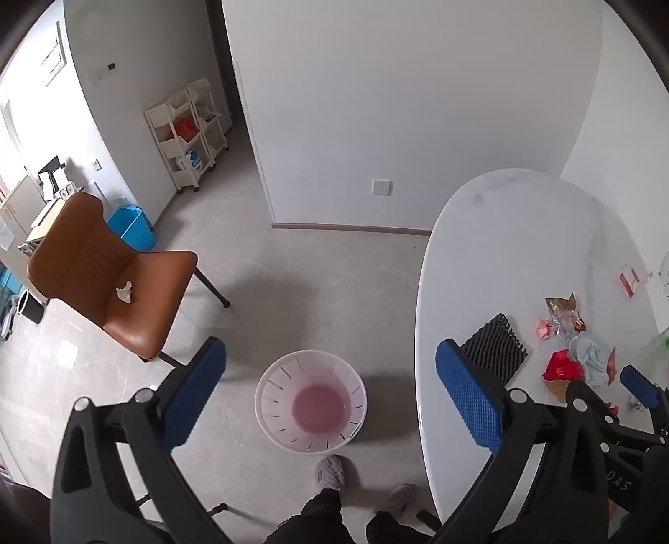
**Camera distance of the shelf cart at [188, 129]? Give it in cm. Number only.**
154

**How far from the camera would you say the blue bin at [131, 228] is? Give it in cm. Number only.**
129

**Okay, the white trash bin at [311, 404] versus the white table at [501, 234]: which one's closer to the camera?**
white table

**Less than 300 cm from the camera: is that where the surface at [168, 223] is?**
yep

